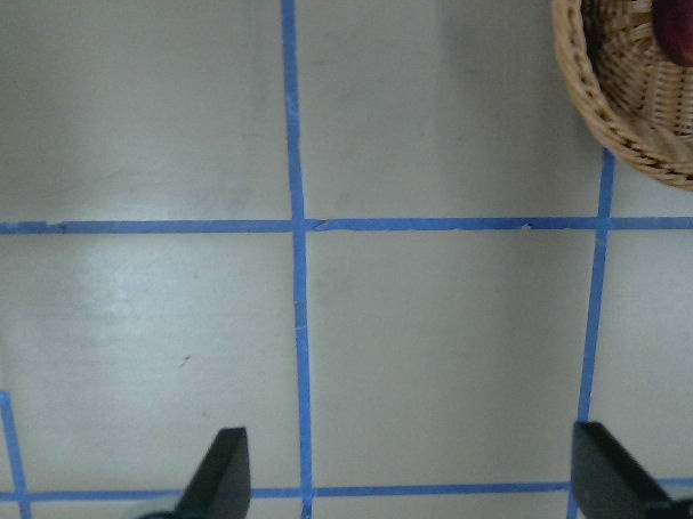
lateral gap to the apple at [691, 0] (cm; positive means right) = 18.7
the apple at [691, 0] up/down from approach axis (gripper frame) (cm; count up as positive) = 19.0
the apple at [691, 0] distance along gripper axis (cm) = 18.8
